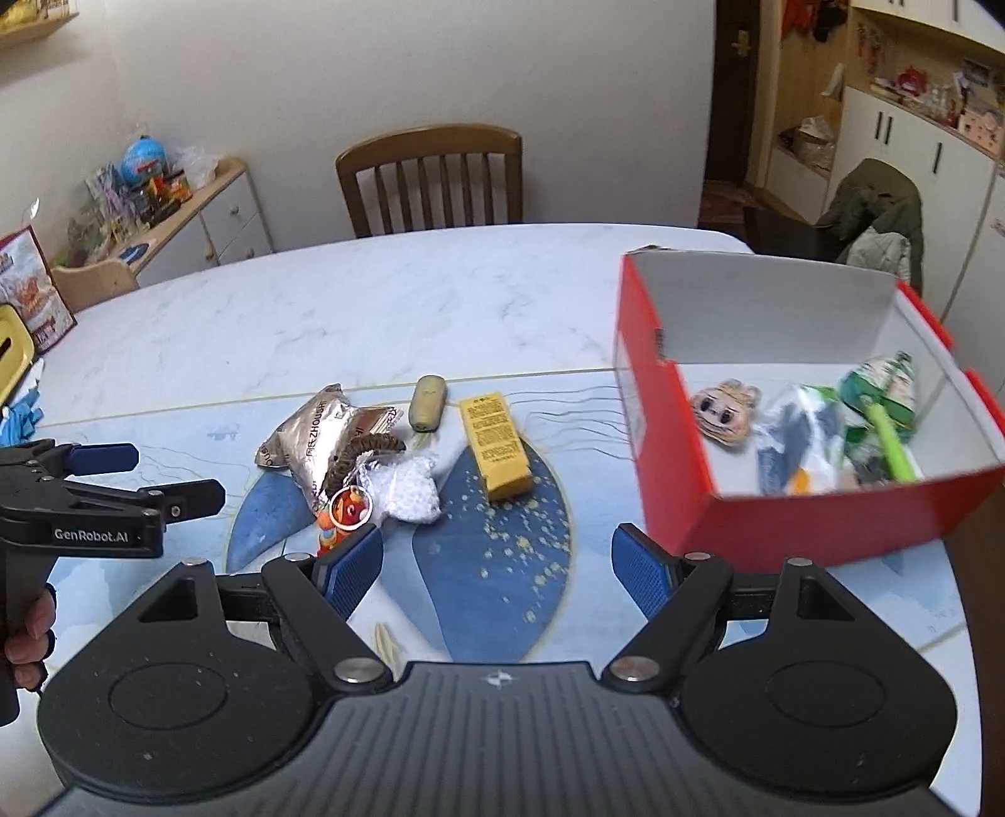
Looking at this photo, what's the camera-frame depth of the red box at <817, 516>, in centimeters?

19.0 cm.

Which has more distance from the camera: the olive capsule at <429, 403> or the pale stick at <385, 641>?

The olive capsule is deeper.

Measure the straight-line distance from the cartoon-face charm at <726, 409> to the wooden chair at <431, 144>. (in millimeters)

About 971 mm.

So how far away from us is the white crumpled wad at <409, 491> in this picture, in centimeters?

Roughly 29.3 cm.

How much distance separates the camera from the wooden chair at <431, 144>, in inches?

Depth: 38.1 in.

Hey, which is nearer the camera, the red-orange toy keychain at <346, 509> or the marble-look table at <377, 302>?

It looks like the red-orange toy keychain is nearer.

